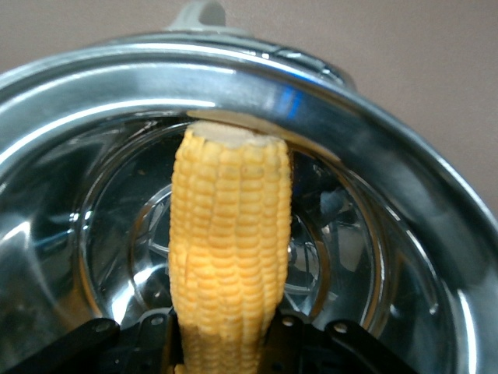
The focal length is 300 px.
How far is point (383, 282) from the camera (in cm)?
15.6
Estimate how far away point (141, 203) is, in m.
0.18
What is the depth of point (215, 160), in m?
0.10
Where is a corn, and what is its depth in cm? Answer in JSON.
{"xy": [230, 220], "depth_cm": 11.0}
